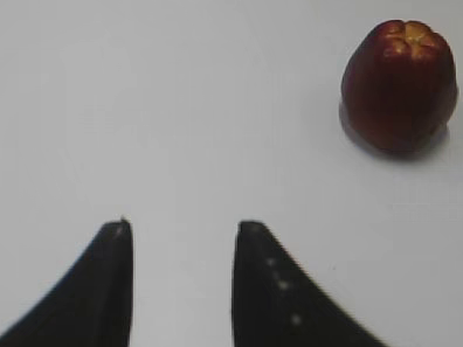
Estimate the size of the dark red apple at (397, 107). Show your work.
Physical span ≈ 9.2 cm
Edge pixels: (395, 159), (402, 20)
Span in pixels = √((402 − 395)² + (159 − 20)²) = 139 px
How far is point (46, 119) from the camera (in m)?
0.408
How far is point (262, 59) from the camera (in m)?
0.441
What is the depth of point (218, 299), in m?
0.328
